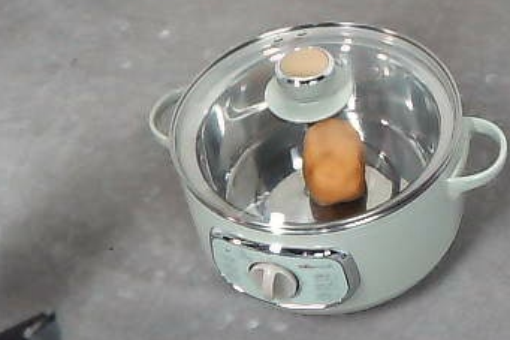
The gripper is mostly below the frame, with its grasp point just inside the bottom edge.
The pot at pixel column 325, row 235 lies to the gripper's right.
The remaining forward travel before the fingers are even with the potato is 423 mm.
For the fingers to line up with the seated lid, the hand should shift 13 mm right.
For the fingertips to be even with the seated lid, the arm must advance 433 mm.
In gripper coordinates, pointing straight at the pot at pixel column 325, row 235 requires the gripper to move down.
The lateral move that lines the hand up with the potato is 26 mm right.
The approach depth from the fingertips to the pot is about 325 mm.
